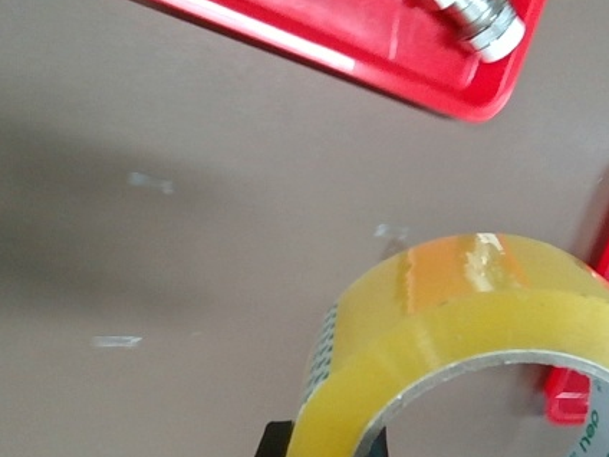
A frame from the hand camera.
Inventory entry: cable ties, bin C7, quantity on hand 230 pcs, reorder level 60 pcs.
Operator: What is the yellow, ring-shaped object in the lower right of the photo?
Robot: It is a roll of clear yellowish packing tape.
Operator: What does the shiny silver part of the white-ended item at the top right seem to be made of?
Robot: Metal
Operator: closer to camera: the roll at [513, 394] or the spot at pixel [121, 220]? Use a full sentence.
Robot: Looking at the roll at [513, 394] and the spot at pixel [121, 220], the camera sits closer to the spot at pixel [121, 220].
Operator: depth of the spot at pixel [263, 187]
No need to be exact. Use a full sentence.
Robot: From the viewpoint of this photo, the spot at pixel [263, 187] is 45 cm away.
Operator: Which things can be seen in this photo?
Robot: A roll of tape, a red tray holding a silver item with a white end, and another red object at the right edge are on a greyish-brown surface.
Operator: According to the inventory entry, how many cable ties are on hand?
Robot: 230 pcs
